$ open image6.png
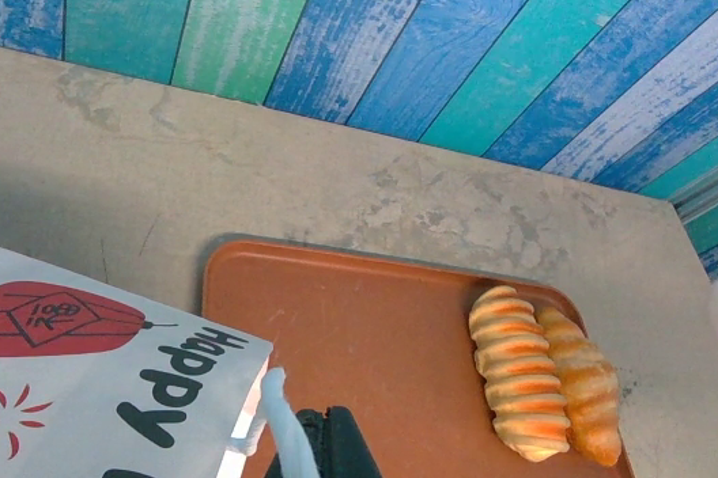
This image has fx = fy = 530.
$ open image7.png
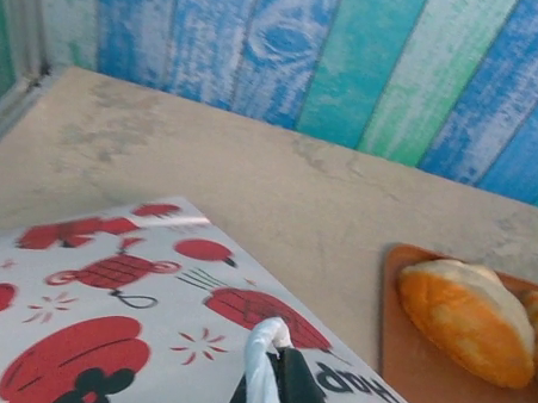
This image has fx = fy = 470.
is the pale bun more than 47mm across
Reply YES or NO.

YES.

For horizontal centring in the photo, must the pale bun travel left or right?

left

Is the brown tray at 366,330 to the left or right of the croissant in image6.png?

left

